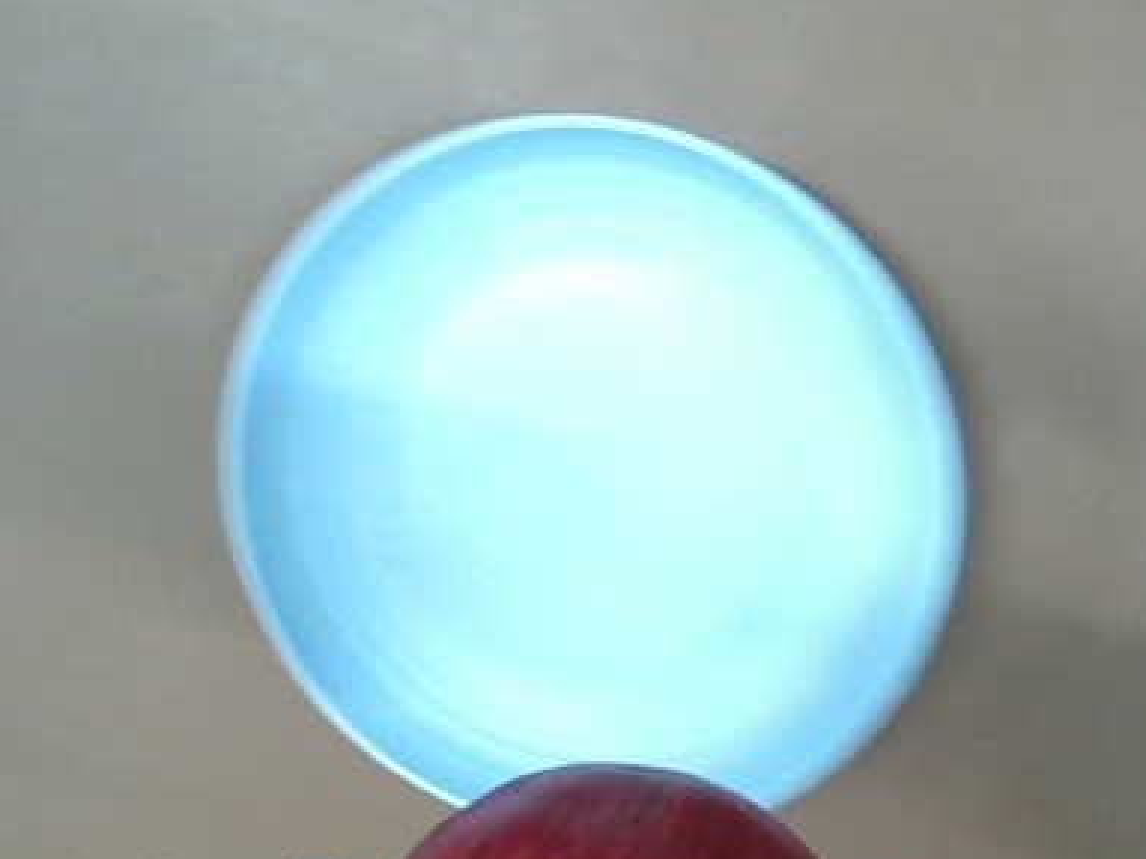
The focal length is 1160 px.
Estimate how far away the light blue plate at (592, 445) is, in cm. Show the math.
Physical size ≈ 20.0 cm
Opposite edges: (221, 456), (959, 463)
Apparent size = √((959 − 221)² + (463 − 456)²) = 738 px
Depth = focal length × physical size ÷ apparent size = 1160 × 20.0 ÷ 738 = 31.4 cm
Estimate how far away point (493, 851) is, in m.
0.134
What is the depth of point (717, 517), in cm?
32.2
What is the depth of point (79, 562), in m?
0.367
